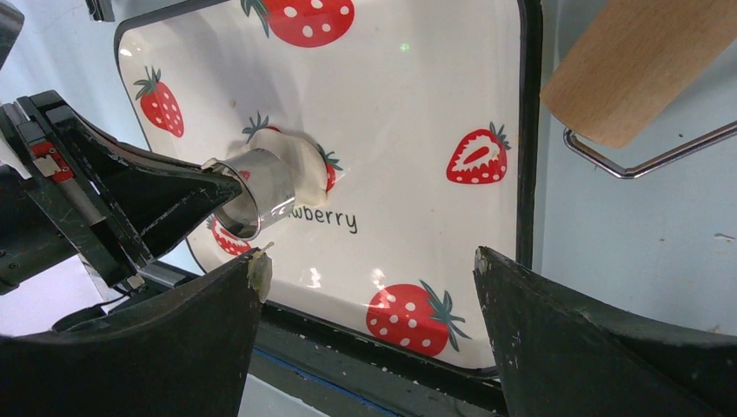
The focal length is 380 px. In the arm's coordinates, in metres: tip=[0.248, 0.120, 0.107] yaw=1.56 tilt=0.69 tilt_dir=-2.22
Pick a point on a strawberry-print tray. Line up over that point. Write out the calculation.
Strawberry-print tray: at (385, 78)
Going straight down, the gripper lands at: (457, 178)
Gap right in the picture ~ -0.049 m
Gap up in the picture ~ 0.051 m
Picture right, in the arm's axes = (cos(yaw), sin(yaw)) = (cos(1.56), sin(1.56)) = (0.011, 1.000)
Picture up, in the arm's axes = (-sin(yaw), cos(yaw)) = (-1.000, 0.011)
Move = gap right * picture right + gap up * picture up = -0.049 * (0.011, 1.000) + 0.051 * (-1.000, 0.011) = (-0.052, -0.048) m
Goal = tip + move = (0.248, 0.120) + (-0.052, -0.048) = (0.196, 0.072) m
Length of the move = sqrt((-0.052)**2 + (-0.048)**2) = 0.071 m
Lined up before the move (within 0.02 m)? 0.071 >= 0.02, so no
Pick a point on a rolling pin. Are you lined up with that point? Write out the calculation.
Rolling pin: at (651, 41)
Going straight down, the gripper lands at: (457, 178)
Gap right in the picture ~ 0.071 m
Gap up in the picture ~ 0.078 m
Picture right, in the arm's axes = (cos(yaw), sin(yaw)) = (cos(1.56), sin(1.56)) = (0.011, 1.000)
Picture up, in the arm's axes = (-sin(yaw), cos(yaw)) = (-1.000, 0.011)
Move = gap right * picture right + gap up * picture up = 0.071 * (0.011, 1.000) + 0.078 * (-1.000, 0.011) = (-0.077, 0.072) m
Goal = tip + move = (0.248, 0.120) + (-0.077, 0.072) = (0.171, 0.192) m
Length of the move = sqrt((-0.077)**2 + 0.072**2) = 0.105 m
Lined up (within 0.02 m)? 0.105 >= 0.02, so no
